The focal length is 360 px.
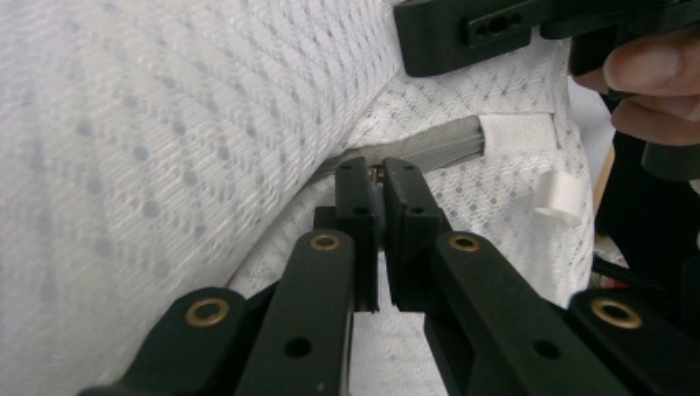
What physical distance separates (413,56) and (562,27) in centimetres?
5.2

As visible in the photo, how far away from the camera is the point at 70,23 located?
0.086m

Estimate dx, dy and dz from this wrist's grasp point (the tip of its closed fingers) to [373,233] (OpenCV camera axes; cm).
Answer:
(-0.4, 0.7, -2.5)

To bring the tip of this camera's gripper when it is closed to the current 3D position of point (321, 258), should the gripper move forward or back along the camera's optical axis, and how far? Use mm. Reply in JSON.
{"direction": "back", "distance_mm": 39}

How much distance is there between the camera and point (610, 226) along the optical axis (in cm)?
141.6

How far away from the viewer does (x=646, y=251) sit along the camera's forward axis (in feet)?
4.435

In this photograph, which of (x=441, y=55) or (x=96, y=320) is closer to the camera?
(x=96, y=320)

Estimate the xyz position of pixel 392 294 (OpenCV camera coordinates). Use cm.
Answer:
(1.1, 2.4, 9.1)

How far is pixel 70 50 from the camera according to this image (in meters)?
0.084

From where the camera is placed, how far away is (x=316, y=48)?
0.112 metres

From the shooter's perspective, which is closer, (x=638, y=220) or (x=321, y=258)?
(x=321, y=258)

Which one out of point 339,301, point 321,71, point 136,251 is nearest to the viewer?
point 339,301

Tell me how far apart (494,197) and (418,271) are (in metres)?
0.074

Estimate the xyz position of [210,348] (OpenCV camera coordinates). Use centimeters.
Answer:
(-2.1, 2.2, 5.3)

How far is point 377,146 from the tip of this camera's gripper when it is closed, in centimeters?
2.8

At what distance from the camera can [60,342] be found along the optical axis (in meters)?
0.073

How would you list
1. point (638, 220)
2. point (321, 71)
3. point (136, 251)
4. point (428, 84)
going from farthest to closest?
point (638, 220) > point (428, 84) > point (321, 71) > point (136, 251)

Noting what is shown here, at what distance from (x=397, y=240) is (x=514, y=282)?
0.029 m

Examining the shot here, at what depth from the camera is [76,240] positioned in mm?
76

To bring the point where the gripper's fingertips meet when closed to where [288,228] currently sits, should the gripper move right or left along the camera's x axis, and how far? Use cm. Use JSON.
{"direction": "left", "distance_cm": 2.7}

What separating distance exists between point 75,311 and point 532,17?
153 millimetres

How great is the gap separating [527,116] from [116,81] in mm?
144

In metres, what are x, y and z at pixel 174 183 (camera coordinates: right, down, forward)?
(-0.043, -0.004, 0.087)

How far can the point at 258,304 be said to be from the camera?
2.68 inches

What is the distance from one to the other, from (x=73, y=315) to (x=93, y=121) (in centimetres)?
4.3

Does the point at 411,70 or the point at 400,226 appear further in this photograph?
the point at 411,70

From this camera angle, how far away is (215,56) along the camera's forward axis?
99mm
